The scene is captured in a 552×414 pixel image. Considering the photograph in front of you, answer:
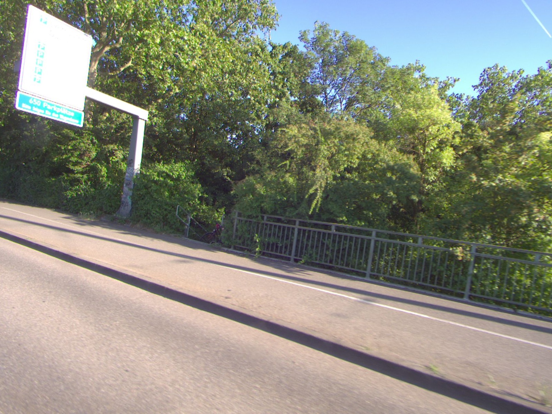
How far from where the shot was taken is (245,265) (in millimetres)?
8378

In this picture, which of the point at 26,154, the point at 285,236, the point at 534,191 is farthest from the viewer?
the point at 26,154

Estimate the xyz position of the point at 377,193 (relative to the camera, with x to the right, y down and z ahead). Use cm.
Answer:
(250, -32, 835)

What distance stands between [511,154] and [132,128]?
558 inches

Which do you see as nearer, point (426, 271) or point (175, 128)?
point (426, 271)

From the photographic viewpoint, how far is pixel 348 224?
900 cm

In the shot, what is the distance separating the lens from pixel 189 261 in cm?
797

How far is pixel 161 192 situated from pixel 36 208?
728cm

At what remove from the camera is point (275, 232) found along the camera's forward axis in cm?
998

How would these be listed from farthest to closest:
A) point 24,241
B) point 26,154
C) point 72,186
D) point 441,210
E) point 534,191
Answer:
point 26,154 > point 72,186 > point 441,210 > point 24,241 > point 534,191

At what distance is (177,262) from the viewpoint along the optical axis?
761 centimetres

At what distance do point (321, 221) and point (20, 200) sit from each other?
17.0 meters

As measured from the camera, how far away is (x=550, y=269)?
6737 millimetres

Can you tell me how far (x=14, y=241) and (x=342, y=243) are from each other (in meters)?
8.22

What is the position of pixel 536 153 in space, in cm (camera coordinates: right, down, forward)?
(571, -114, 738)

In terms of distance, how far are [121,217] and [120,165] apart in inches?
98.3

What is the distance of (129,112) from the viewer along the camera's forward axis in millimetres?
13789

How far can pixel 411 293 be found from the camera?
291 inches

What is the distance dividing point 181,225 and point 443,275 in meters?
9.35

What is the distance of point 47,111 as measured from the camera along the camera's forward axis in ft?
36.8

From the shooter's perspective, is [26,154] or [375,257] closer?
[375,257]

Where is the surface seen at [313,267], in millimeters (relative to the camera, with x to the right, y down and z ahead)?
(1008, 1583, 9109)
